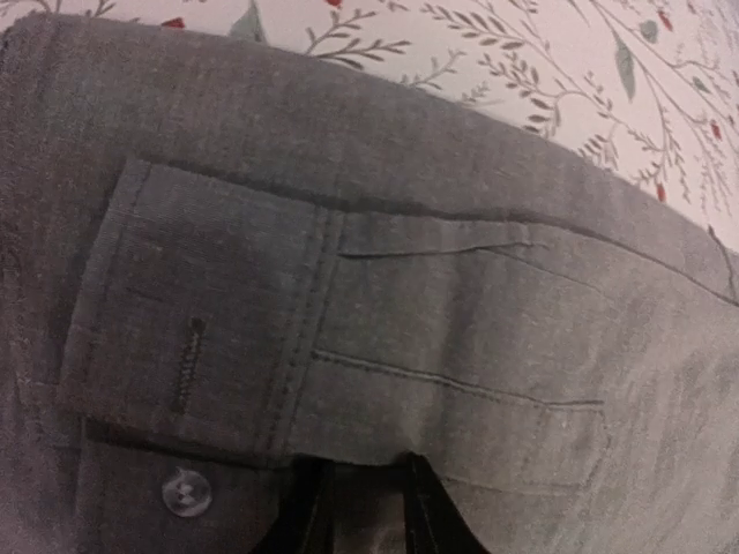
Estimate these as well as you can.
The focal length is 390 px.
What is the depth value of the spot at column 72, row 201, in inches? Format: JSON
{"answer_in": 3.0}
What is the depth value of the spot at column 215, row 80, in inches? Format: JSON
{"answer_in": 3.4}
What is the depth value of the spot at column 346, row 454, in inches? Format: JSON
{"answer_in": 3.5}
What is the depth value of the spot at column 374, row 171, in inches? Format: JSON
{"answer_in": 3.9}
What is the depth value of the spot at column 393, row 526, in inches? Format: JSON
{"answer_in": 3.6}
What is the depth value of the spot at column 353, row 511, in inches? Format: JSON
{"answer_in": 3.5}
